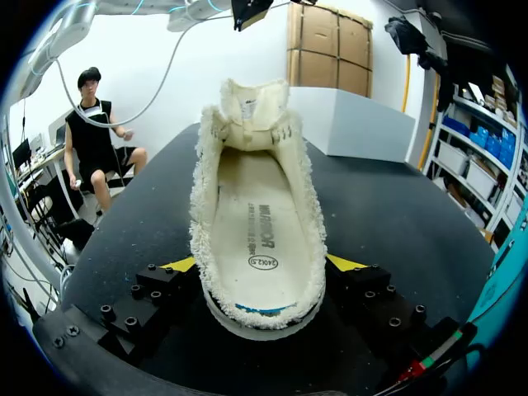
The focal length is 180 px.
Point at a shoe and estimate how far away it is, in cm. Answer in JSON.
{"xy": [202, 223], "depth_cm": 8.8}
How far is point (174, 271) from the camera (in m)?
0.07
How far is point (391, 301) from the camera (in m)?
0.05
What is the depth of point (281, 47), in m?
1.05
